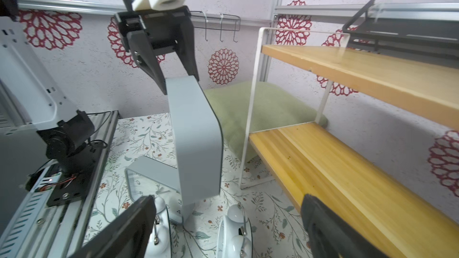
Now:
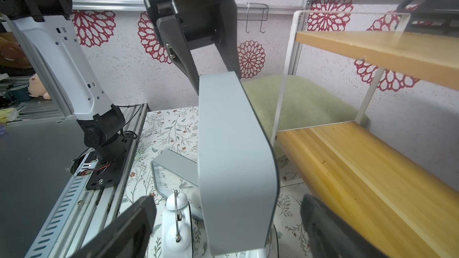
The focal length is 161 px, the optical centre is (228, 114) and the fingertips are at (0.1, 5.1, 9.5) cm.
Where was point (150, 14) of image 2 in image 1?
[120, 26]
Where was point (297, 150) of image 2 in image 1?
[267, 148]
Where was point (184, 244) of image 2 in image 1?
[162, 246]
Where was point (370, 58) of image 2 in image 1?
[315, 69]
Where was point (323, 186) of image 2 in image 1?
[289, 178]
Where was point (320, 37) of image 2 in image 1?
[280, 50]
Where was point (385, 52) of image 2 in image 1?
[324, 66]
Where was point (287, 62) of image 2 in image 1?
[255, 71]
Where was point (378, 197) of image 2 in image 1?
[331, 183]
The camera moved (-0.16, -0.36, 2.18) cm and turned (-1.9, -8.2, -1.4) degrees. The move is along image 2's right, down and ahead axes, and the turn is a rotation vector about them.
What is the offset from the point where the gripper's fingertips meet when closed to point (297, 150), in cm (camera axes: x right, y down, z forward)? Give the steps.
In image 1: (267, 148)
Lens distortion: small
With the camera's turn undone = (267, 148) rotated by (1.9, 8.2, 1.4) degrees = (291, 145)
Parallax in x = 291 - 297 = -6 px, too small to triangulate
Depth ≈ 28.7 cm
Right of the camera ≈ 12.3 cm
Down from the camera ≈ 5.9 cm
Offset = (right, down, depth) - fingertips = (12.3, 5.9, 28.7) - (0.1, 5.1, 9.5) = (12.2, 0.8, 19.2) cm
If I closed now, would that point be between the fingertips? no
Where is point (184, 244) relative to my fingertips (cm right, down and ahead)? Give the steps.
In image 1: (162, 246)
Lens distortion: small
With the camera's turn undone = (162, 246) rotated by (1.9, 8.2, 1.4) degrees = (186, 230)
Parallax in y = 230 - 244 = -14 px
Pixels from centre = 230 - 114 = 116 px
Depth = (focal length · move down - pixels from centre · move ahead) / parallax = (161 · (-0.36) - 116 · 2.18) / (-14) = (-57.96 - 252.88) / (-14) = -310.84 / (-14) = 22.2 cm
Right of the camera ≈ -6.1 cm
Down from the camera ≈ 16.7 cm
Offset = (right, down, depth) - fingertips = (-6.1, 16.7, 22.2) - (0.1, 5.1, 9.5) = (-6.2, 11.6, 12.7) cm
If I closed now, would that point be between the fingertips? no
